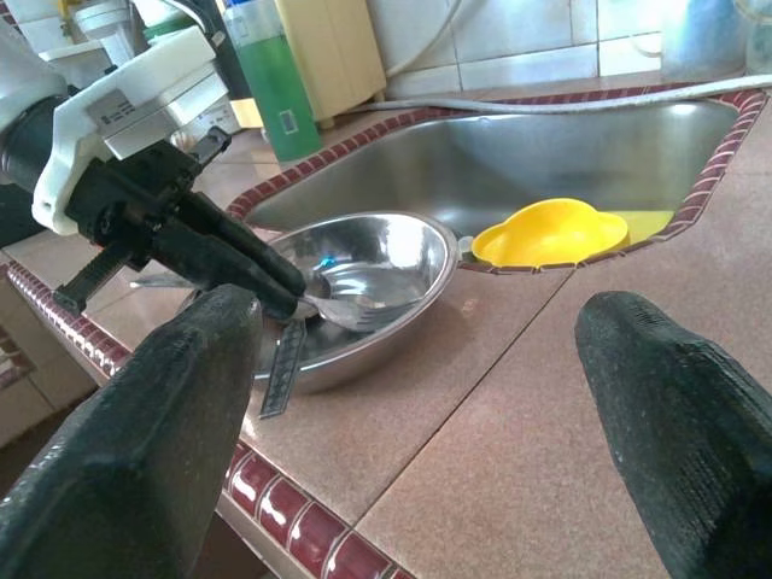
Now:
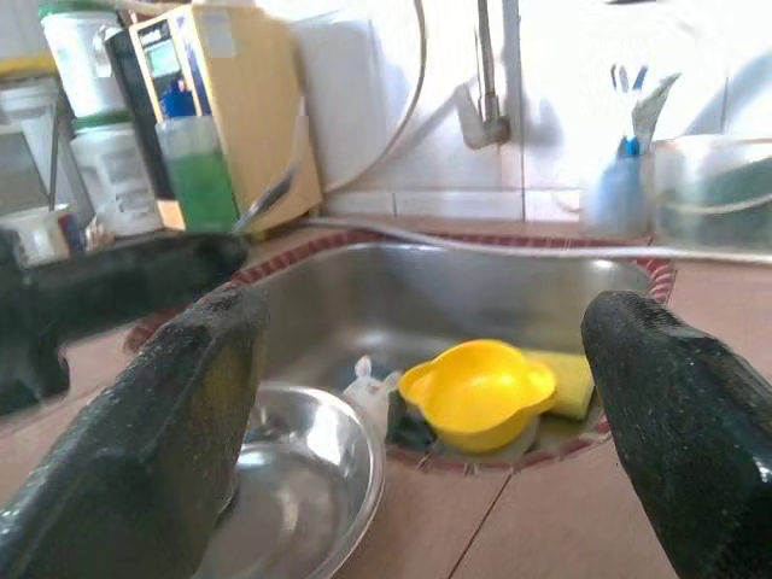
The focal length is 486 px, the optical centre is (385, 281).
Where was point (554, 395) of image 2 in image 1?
[625, 240]
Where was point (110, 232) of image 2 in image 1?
[192, 136]
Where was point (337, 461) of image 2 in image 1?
[414, 264]
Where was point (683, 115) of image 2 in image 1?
out of view
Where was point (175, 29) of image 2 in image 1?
out of view
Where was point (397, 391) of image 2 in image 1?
[470, 252]
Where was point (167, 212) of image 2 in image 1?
[242, 112]
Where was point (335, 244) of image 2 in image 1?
[403, 123]
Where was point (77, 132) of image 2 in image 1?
[150, 41]
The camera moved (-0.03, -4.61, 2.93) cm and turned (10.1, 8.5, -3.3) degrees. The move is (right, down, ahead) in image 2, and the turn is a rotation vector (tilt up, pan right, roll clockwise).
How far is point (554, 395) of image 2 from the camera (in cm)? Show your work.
Same point in image 1: (625, 240)
Lens distortion: small
With the camera's turn undone = (625, 240) rotated by (-10.1, -8.5, 3.3) degrees = (541, 337)
Shift in y = 337 - 395 = -58 px
Pixels from centre = 337 - 281 = 56 px
Depth = (focal length · move down - pixels from centre · move ahead) / shift = (486 · (-4.61) - 56 · 2.93) / (-58) = (-2240.46 - 164.08) / (-58) = -2404.54 / (-58) = 41.5 cm
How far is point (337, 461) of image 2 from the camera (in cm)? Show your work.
Same point in image 1: (414, 264)
Lens distortion: small
With the camera's turn undone = (414, 264) rotated by (-10.1, -8.5, 3.3) degrees = (340, 350)
Shift in y = 350 - 461 = -111 px
Pixels from centre = 350 - 281 = 69 px
Depth = (focal length · move down - pixels from centre · move ahead) / shift = (486 · (-4.61) - 69 · 2.93) / (-111) = (-2240.46 - 202.17) / (-111) = -2442.63 / (-111) = 22.0 cm
